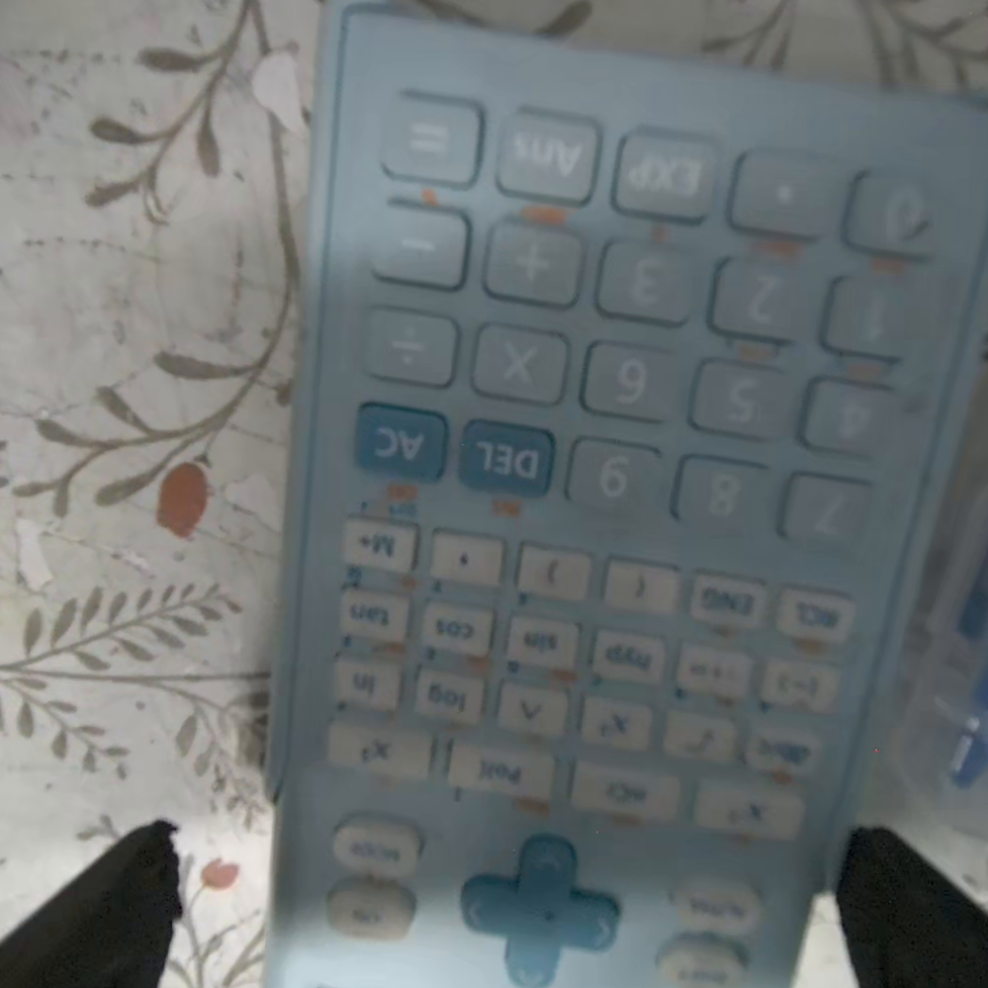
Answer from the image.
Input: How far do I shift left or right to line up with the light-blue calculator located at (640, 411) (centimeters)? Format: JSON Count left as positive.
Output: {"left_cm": -1.5}
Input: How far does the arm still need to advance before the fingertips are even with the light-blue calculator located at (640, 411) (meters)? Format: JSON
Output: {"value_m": 0.012}
